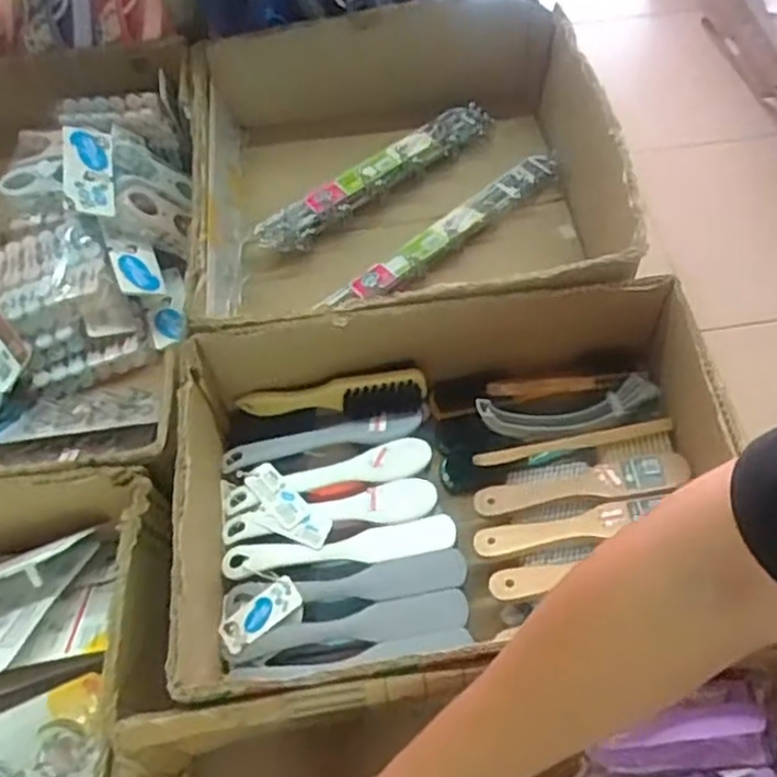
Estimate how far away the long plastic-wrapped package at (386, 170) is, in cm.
90.2
